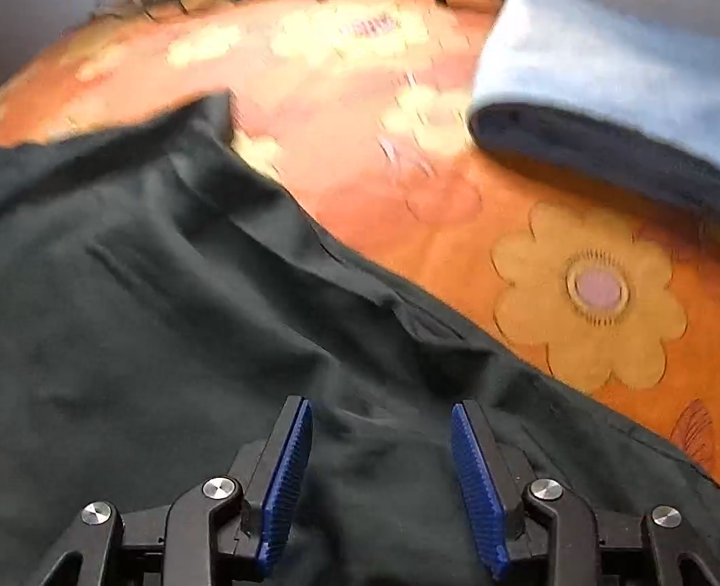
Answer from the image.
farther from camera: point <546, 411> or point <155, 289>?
It's point <155, 289>.
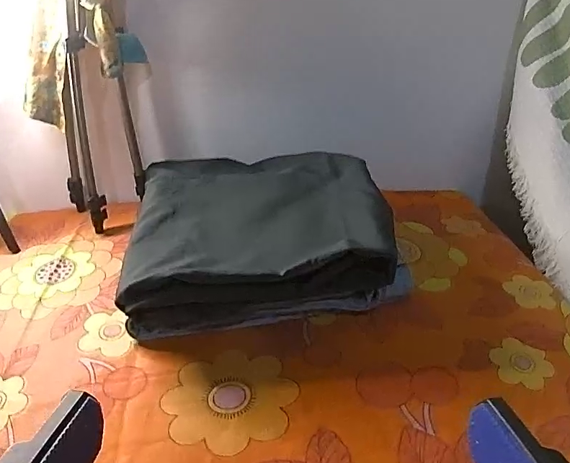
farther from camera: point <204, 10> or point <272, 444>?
It's point <204, 10>.
